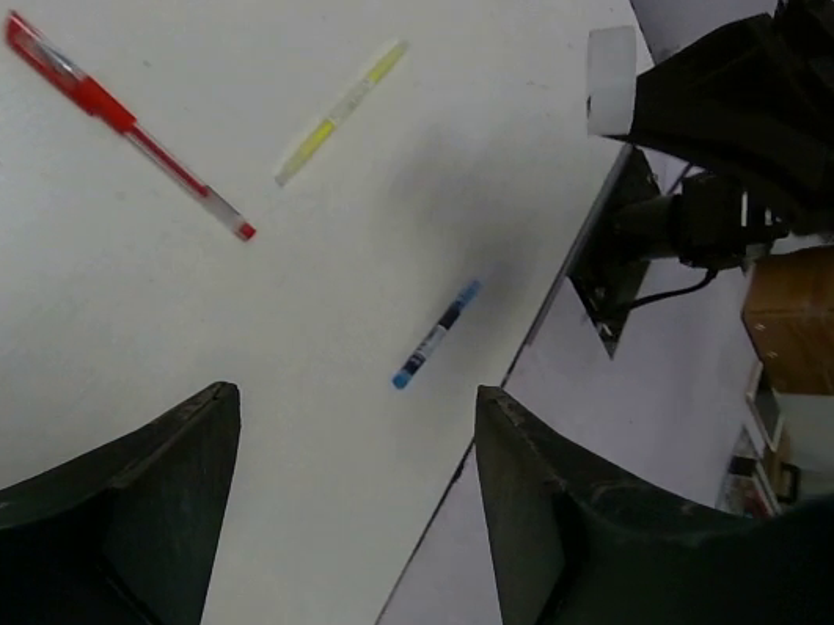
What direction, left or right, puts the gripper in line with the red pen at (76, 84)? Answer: left
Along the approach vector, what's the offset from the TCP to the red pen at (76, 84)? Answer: 0.186 m
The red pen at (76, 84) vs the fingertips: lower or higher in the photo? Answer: higher
